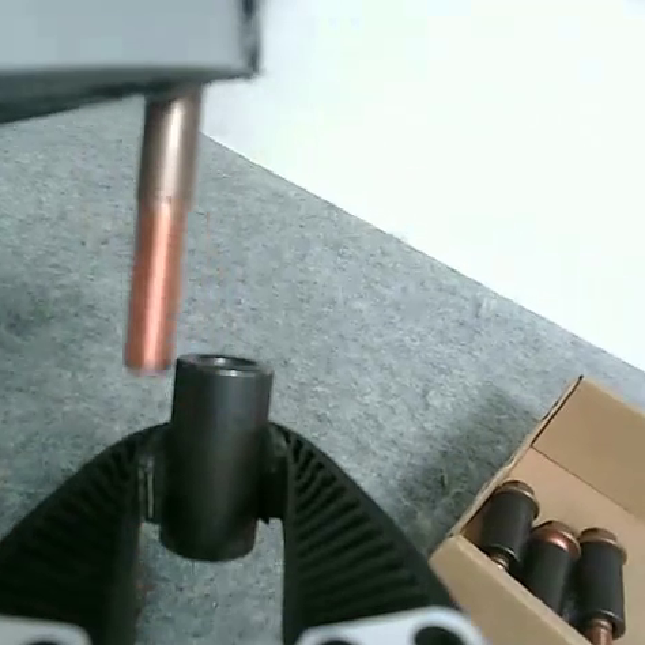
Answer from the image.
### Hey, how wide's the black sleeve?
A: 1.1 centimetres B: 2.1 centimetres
B: 2.1 centimetres

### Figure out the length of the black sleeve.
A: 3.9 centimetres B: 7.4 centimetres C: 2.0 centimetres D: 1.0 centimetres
A: 3.9 centimetres

